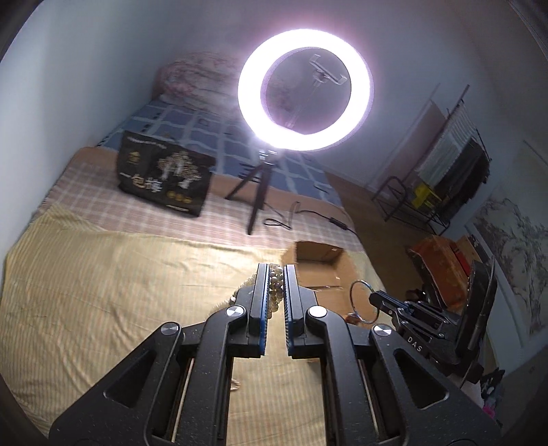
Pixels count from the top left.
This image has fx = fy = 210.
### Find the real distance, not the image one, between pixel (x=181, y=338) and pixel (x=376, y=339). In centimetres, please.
7.2cm.

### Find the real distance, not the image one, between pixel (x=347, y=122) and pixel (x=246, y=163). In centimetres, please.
47.4cm.

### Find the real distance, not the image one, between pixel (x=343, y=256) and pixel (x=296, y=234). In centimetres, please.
14.5cm.

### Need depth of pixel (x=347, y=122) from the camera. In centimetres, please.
40.3cm.

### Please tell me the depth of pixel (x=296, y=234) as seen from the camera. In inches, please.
23.3in.

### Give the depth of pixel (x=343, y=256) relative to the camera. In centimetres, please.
52.7cm.

